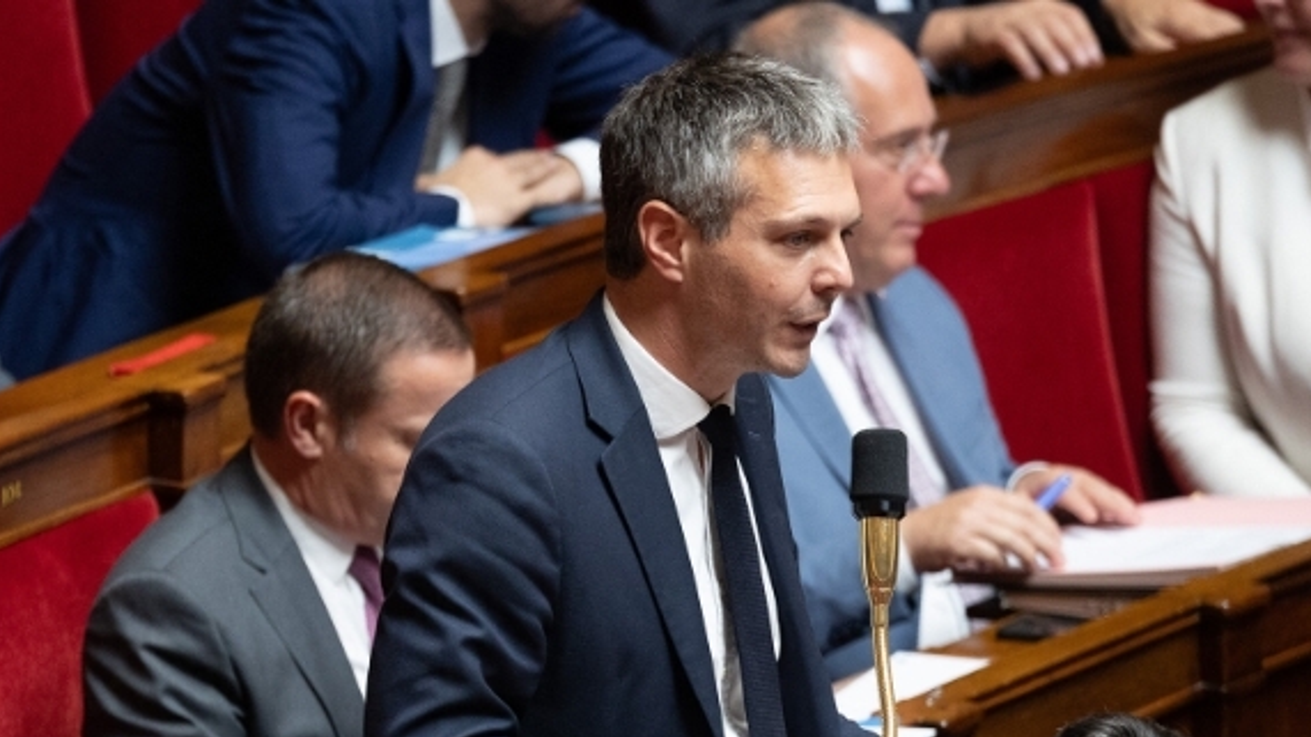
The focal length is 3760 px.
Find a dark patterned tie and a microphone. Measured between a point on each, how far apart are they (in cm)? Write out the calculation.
Dark patterned tie: pixel (758, 676), depth ≈ 265.6 cm
Microphone: pixel (880, 515), depth ≈ 247.4 cm
Offset across the image ≈ 13.9 cm
Depth offset = 265.6 - 247.4 = 18.2 cm
Total distance = √(offset across the image² + depth offset²) = √(13.9² + 18.2²) = 22.9 cm
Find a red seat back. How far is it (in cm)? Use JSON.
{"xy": [8, 728], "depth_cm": 344.3}
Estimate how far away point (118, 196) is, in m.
4.435
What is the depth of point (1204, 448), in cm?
459.7
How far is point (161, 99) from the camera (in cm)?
440.4
